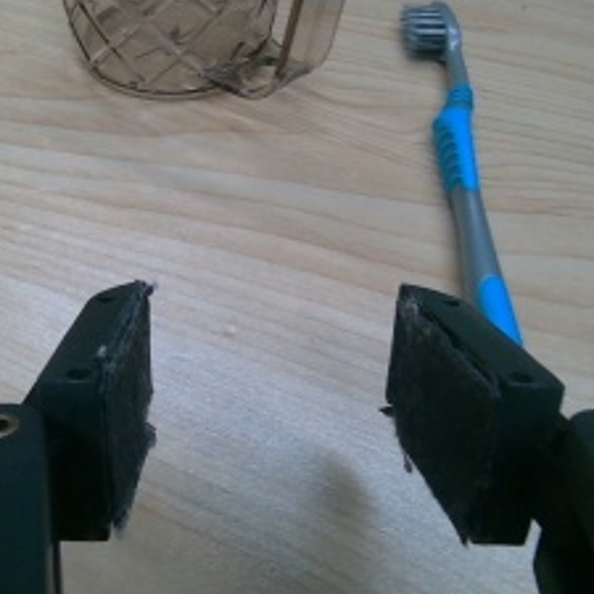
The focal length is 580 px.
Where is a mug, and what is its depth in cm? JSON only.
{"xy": [172, 43], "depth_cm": 17.5}
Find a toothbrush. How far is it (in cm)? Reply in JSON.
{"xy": [431, 33], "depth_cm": 20.2}
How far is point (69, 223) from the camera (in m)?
0.159
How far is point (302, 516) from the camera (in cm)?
11.6
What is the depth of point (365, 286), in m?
0.149
